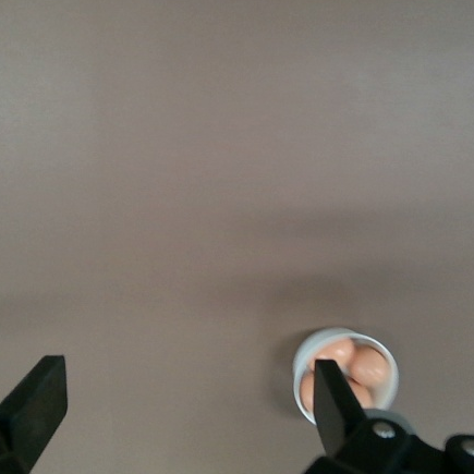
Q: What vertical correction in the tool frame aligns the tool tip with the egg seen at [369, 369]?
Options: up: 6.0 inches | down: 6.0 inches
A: down: 6.0 inches
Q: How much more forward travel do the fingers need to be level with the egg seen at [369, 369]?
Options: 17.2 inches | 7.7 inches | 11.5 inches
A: 11.5 inches
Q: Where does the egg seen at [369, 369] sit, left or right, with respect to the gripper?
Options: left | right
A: right
